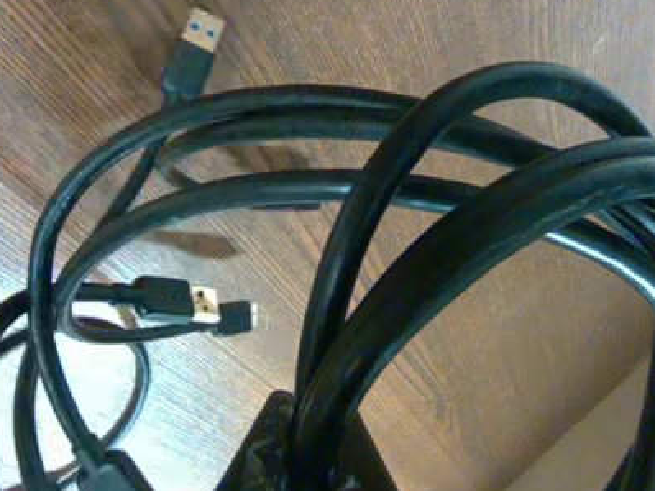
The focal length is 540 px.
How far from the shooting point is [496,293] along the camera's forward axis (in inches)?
17.34

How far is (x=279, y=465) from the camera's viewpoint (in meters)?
0.068

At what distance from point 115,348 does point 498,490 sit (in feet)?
2.441

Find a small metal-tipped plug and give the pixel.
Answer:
(187, 301)

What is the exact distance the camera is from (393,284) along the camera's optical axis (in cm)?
7.5

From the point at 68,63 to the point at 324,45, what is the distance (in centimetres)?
10.2

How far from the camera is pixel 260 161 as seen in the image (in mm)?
245

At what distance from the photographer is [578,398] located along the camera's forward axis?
0.770 meters

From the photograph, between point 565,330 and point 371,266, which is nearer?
point 371,266

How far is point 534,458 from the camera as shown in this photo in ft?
2.733

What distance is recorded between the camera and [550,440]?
0.831 m

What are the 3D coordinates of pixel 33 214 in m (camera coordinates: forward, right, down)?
(0.200, -0.112, -0.012)

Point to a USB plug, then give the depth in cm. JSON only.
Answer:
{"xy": [192, 48], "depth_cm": 19.3}

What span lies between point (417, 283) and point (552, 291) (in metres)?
0.473

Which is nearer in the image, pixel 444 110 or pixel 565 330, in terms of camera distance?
pixel 444 110

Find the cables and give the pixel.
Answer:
(532,181)

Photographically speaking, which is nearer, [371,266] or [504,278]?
[371,266]

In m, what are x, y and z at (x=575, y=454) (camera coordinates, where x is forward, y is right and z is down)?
(0.843, 0.388, 0.326)

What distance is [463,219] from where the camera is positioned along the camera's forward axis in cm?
7.5

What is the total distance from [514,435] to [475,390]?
0.220m
